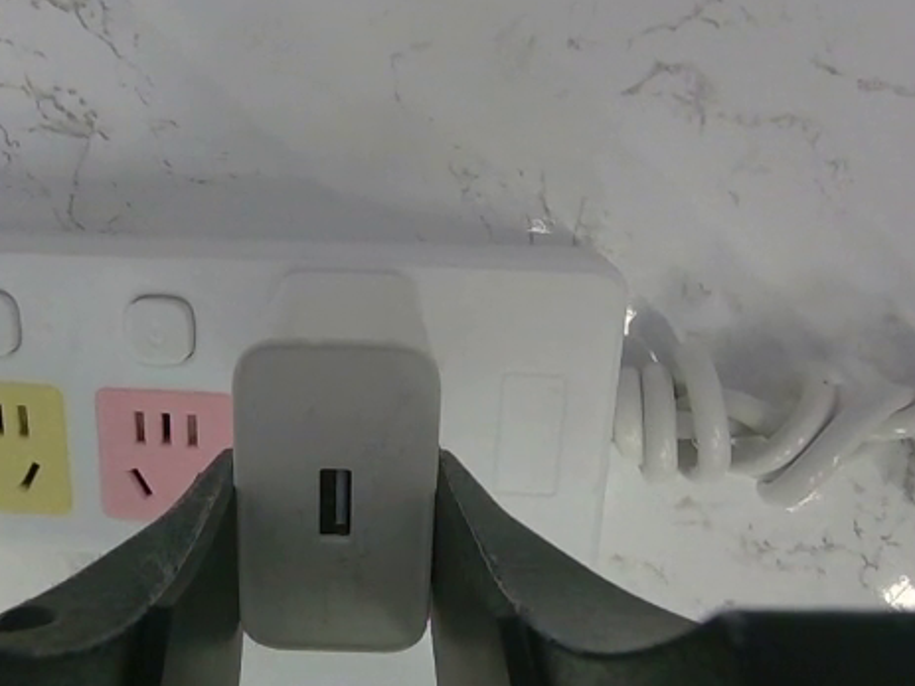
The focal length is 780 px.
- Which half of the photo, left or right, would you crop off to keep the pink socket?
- Right
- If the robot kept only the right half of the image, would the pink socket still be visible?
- No
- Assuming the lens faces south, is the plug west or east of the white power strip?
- East
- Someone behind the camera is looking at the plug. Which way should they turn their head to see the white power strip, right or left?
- Right
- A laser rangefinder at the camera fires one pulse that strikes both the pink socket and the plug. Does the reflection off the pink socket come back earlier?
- No
